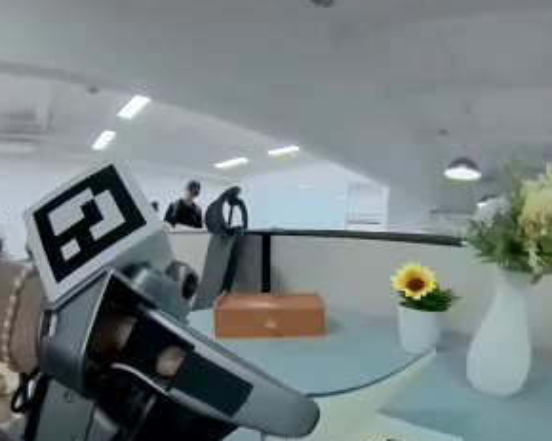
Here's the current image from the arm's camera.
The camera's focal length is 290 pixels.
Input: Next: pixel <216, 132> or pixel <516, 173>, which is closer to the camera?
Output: pixel <516, 173>
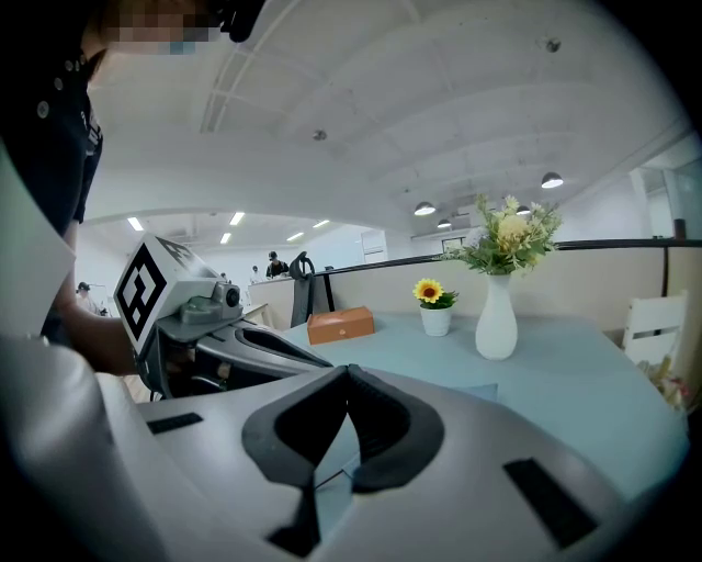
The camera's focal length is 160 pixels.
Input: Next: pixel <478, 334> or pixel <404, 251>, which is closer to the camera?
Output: pixel <478, 334>
